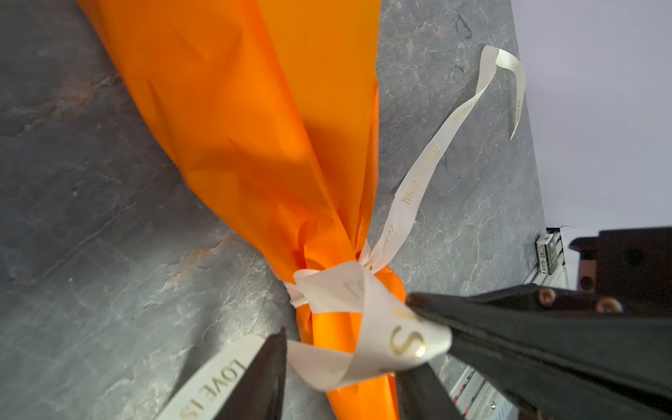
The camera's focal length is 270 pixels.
> What depth would a depth sensor at the camera report for pixel x=591, y=66 (millimeters)? Number only.
500
> For the log: distance between pixel x=193, y=358 and pixel x=591, y=66 (millimeters)? Number only.
733
> Could you figure out which of pixel x=253, y=109 and pixel x=421, y=124 is farther away?
pixel x=421, y=124
> Range to pixel x=106, y=54 (millimeters)? Number only.
143
